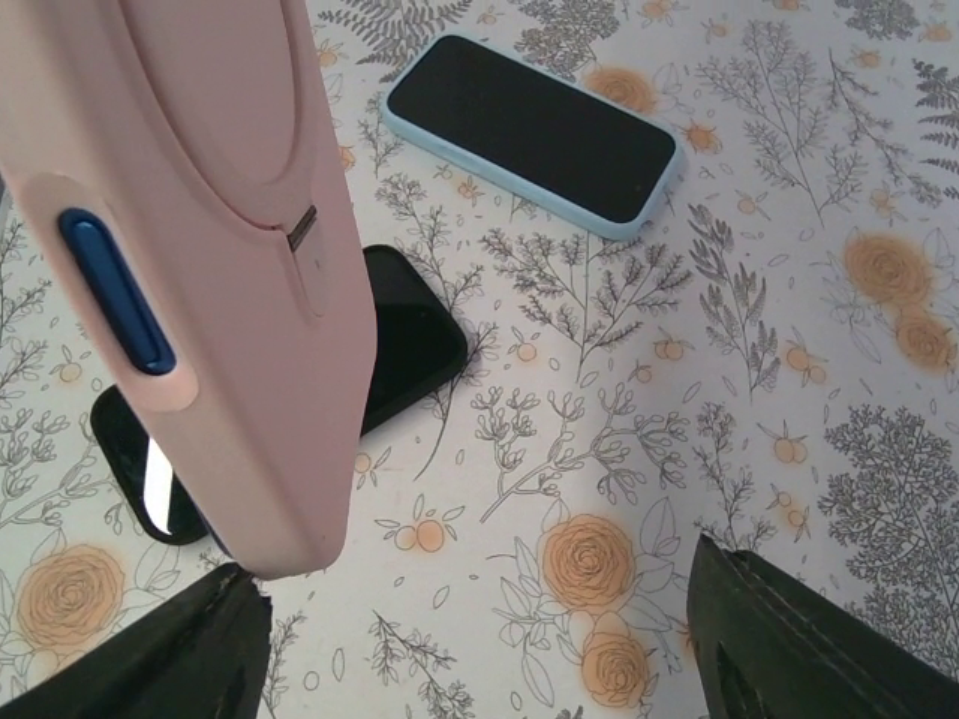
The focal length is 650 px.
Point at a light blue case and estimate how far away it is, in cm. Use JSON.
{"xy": [615, 231], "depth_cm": 31.8}
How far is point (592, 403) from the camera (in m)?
0.29
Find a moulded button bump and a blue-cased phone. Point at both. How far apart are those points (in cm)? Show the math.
Moulded button bump: pixel (90, 243), depth ≈ 6.2 cm
Blue-cased phone: pixel (474, 105), depth ≈ 34.0 cm
Offset across the image ≈ 13.1 cm
Depth offset = 34.0 - 6.2 = 27.8 cm
Straight-line distance = sqrt(offset across the image^2 + depth offset^2) = sqrt(13.1^2 + 27.8^2) = 30.7 cm
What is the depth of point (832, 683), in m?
0.06
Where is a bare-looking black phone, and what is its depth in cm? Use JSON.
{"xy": [421, 351], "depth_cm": 28.6}
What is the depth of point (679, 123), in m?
0.36
